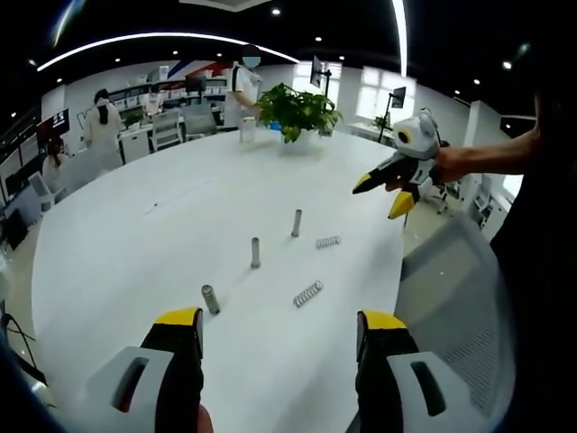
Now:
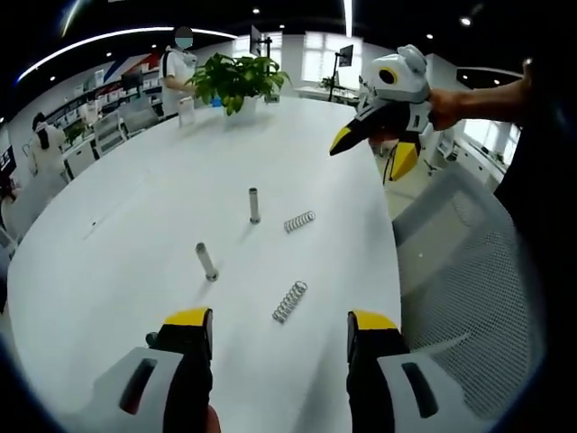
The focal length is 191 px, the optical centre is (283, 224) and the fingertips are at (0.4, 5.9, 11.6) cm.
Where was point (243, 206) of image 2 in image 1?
[288, 221]
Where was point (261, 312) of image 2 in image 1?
[285, 297]
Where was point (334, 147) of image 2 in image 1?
[356, 187]
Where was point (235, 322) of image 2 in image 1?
[264, 300]
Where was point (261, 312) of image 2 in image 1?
[284, 297]
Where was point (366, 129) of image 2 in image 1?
[384, 177]
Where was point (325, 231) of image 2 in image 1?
[346, 253]
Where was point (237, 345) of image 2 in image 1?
[257, 321]
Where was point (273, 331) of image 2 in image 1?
[291, 312]
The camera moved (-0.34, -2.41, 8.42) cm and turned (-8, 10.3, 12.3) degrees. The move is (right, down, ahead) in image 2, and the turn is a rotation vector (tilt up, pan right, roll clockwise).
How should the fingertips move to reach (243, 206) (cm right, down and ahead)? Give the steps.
Match in image 1: (288, 221)
Lens distortion: small
With the camera's turn undone = (288, 221) rotated by (8, -10.3, -12.3) degrees = (250, 197)
Shift in y = 197 - 206 = -9 px, too small to triangulate
Depth by eye ~ 31.7 cm
Right of the camera ~ -6.8 cm
Down from the camera ~ -3.1 cm
Offset = (right, down, depth) - fingertips = (-6.8, -3.1, 31.7) - (0.4, 5.9, 11.6) = (-7.2, -9.0, 20.1) cm
Is that point where the fingertips would close? no
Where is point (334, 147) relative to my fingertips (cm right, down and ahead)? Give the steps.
Match in image 1: (356, 187)
Lens distortion: too large to triangulate
Depth by eye ~ 24.1 cm
Right of the camera ~ 6.9 cm
Down from the camera ~ -10.6 cm
Offset = (right, down, depth) - fingertips = (6.9, -10.6, 24.1) - (0.4, 5.9, 11.6) = (6.5, -16.5, 12.5) cm
Is that point where the fingertips would close? no
